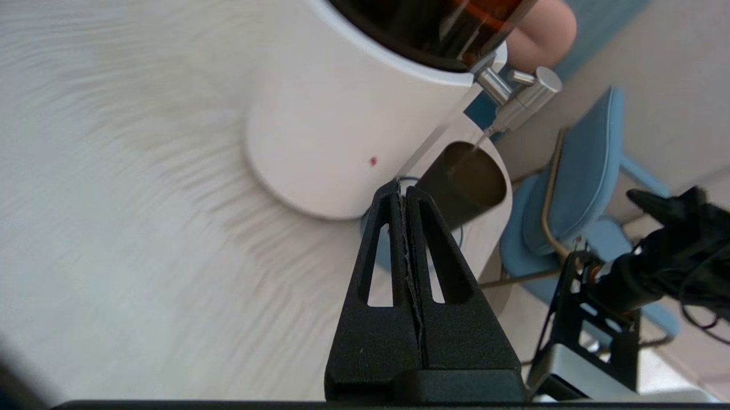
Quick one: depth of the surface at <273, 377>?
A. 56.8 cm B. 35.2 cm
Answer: B
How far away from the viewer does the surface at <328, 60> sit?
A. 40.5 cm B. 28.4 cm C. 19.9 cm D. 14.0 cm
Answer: B
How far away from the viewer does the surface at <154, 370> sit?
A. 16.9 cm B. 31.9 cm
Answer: B
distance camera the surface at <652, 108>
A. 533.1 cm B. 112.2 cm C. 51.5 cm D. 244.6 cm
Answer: B
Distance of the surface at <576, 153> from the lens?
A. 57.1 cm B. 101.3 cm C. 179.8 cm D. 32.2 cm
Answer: B
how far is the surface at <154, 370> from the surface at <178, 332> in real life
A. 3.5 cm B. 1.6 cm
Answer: A
